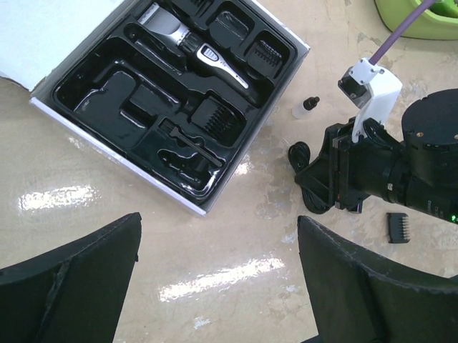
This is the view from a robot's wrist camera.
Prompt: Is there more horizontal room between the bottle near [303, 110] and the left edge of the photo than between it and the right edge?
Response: Yes.

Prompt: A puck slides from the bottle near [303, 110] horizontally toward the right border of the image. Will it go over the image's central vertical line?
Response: No.

